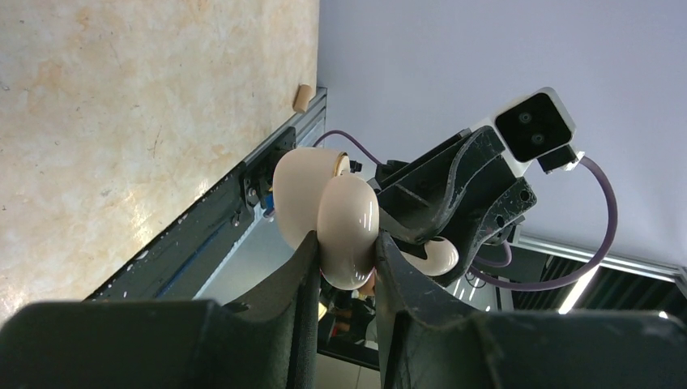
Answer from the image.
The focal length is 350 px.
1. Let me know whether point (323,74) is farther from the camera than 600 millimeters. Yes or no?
Yes.
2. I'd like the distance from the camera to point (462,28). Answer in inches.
About 26.9 inches.
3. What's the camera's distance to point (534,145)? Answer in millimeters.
Roughly 259 millimeters.
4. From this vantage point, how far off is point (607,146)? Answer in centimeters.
Roughly 73.5 centimeters from the viewpoint.
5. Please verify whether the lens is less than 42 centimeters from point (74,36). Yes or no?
Yes.
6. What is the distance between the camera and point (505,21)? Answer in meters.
That's 0.659 meters.
